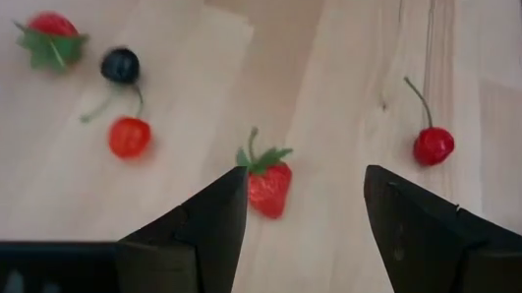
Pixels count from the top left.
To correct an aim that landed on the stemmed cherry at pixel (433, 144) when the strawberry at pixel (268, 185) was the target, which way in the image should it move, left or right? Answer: left
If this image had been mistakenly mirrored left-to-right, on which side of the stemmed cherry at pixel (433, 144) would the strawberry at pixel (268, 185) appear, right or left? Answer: right
